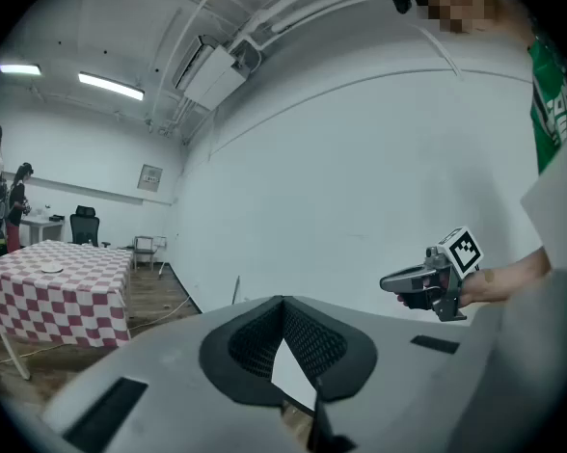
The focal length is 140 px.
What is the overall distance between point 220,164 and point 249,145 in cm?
55.4

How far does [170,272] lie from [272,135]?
10.411ft

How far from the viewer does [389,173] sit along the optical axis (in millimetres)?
542

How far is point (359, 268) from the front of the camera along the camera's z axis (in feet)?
1.906

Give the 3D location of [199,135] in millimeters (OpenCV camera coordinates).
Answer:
(-1770, -1930, 2518)

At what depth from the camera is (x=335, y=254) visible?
65.8 cm

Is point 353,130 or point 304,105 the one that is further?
point 304,105

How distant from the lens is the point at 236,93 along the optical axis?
70.77 inches

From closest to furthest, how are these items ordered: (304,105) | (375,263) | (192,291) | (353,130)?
(375,263) → (353,130) → (304,105) → (192,291)

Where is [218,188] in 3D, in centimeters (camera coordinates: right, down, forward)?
(-72.6, -42.7, 151.9)

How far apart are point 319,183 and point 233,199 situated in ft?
2.702

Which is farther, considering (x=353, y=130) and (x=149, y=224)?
(x=149, y=224)

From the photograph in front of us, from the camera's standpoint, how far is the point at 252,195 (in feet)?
3.645

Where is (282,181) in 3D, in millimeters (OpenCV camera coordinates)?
(-9, -295, 932)

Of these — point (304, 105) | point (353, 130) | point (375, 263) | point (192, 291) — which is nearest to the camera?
point (375, 263)

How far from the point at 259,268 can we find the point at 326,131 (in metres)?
0.965

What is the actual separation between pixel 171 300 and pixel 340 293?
7.246ft

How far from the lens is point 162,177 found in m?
2.656

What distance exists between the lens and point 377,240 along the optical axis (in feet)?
1.804

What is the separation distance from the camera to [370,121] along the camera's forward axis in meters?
0.600

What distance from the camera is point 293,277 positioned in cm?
78.2

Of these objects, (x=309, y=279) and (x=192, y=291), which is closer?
(x=309, y=279)

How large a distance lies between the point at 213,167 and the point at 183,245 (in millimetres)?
1378
